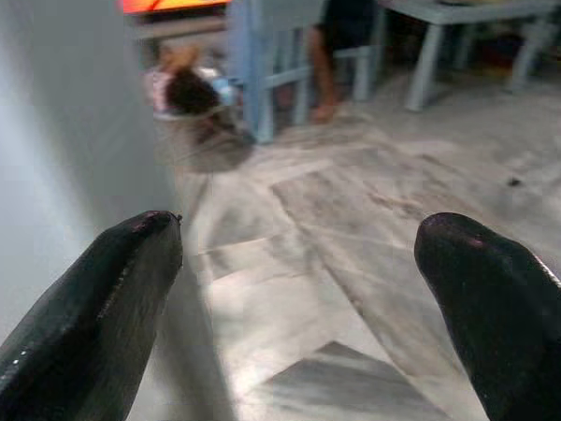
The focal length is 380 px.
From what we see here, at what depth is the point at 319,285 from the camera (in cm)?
106.1

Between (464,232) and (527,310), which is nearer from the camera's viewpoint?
(527,310)

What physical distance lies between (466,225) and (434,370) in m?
0.939

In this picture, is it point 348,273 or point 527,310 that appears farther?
point 348,273

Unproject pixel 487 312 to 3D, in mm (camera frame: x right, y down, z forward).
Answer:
(40, 20, 74)

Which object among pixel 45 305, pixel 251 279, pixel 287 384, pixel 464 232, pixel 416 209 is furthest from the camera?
pixel 416 209

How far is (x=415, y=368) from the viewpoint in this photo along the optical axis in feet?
2.933

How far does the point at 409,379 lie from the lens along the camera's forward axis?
0.876m

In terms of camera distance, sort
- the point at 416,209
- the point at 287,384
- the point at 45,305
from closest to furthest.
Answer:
1. the point at 45,305
2. the point at 287,384
3. the point at 416,209

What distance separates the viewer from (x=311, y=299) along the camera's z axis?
3.362ft

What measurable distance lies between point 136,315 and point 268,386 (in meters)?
0.870

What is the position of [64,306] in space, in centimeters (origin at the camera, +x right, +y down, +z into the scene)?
(-3.5, 1.5, 6.1)

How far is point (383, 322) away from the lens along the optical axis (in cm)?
98.1

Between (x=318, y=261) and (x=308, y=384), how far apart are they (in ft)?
1.195

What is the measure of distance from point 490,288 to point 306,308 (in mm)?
962

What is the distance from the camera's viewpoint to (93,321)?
2.37 inches

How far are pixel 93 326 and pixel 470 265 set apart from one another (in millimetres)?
73

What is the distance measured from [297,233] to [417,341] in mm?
470

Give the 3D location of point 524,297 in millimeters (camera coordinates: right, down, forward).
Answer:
(42, 15, 65)

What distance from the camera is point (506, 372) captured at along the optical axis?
0.227 ft

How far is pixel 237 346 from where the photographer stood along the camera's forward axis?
0.923 meters

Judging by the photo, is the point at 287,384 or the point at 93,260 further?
the point at 287,384

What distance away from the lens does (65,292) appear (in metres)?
0.063
